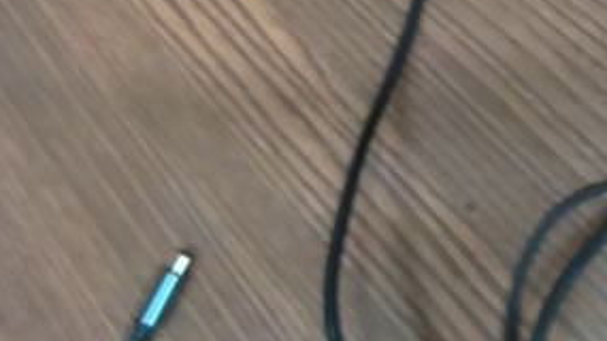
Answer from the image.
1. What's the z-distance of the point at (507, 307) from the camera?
approx. 22.8 centimeters
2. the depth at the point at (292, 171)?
approx. 26.7 centimeters
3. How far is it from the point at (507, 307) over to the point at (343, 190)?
approx. 7.2 centimeters
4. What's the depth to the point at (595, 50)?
approx. 23.1 centimeters
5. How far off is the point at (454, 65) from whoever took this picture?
approx. 25.0 centimeters
